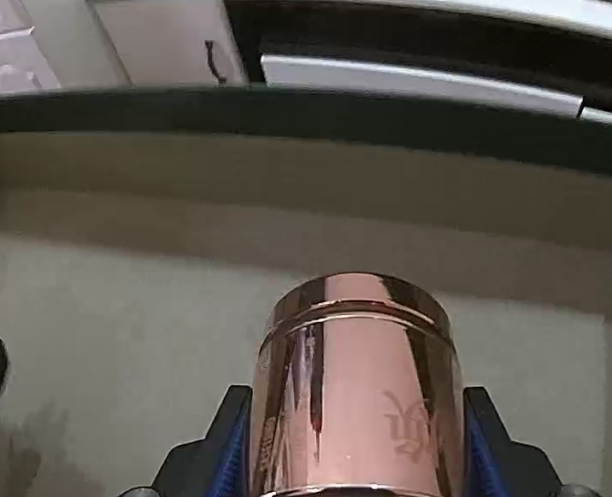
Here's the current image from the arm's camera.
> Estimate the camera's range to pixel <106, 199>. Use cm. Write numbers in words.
nineteen centimetres
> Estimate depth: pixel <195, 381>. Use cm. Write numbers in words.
sixteen centimetres
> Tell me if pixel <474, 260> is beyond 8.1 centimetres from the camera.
yes
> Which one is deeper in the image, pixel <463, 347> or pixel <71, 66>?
pixel <71, 66>
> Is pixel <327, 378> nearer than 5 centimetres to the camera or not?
no
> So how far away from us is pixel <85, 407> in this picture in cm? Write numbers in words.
sixteen centimetres
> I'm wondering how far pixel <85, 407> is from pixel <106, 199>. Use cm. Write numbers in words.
eight centimetres
